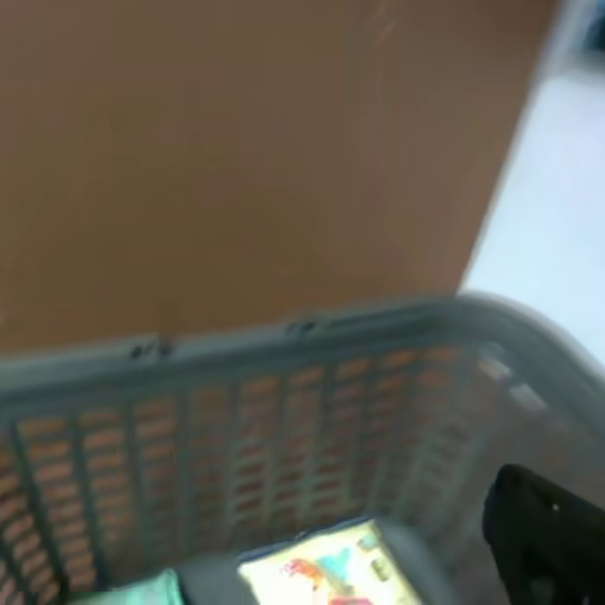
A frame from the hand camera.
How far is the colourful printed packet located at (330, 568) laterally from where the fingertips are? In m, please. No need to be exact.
Looks like 0.09 m right.
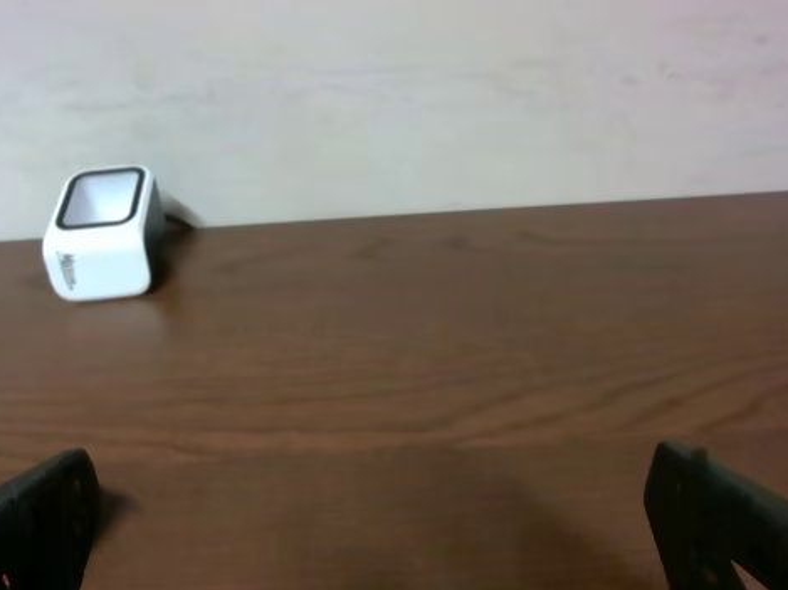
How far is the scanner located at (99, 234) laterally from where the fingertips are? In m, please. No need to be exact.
Looks like 0.23 m left.
